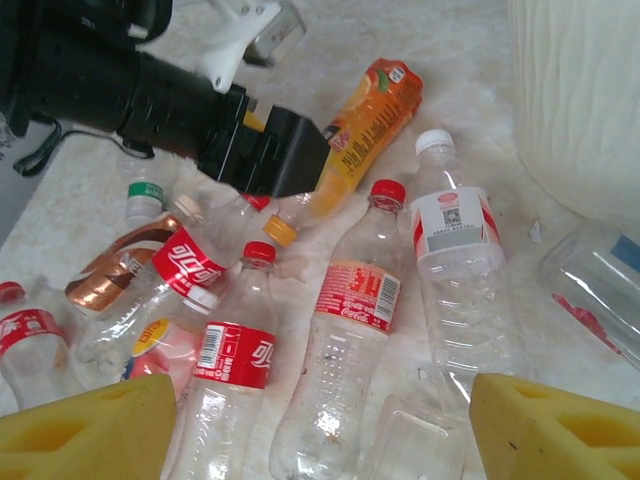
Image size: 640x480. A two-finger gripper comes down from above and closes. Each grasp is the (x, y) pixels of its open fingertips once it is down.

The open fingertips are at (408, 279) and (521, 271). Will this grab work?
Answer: Yes

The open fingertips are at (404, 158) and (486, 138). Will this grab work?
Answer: No

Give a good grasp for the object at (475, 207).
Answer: [[406, 267], [518, 252]]

